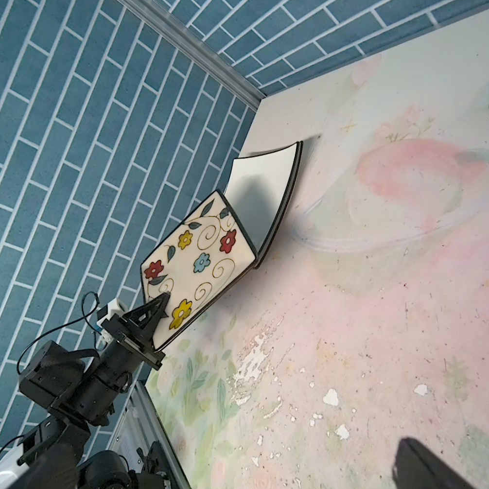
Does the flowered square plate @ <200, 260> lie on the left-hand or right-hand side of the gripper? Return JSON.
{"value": "left"}

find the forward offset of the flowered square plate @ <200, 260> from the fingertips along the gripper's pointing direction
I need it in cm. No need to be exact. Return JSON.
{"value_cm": 41}

